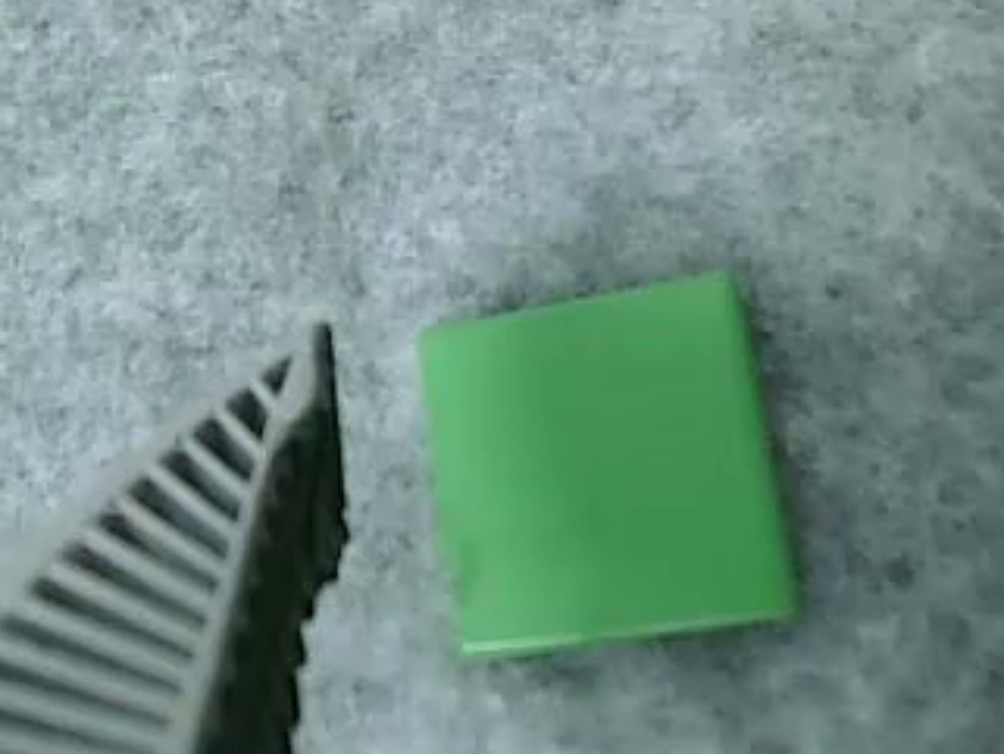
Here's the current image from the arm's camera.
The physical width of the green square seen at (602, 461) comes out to 36 mm.
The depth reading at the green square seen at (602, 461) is 145 mm.
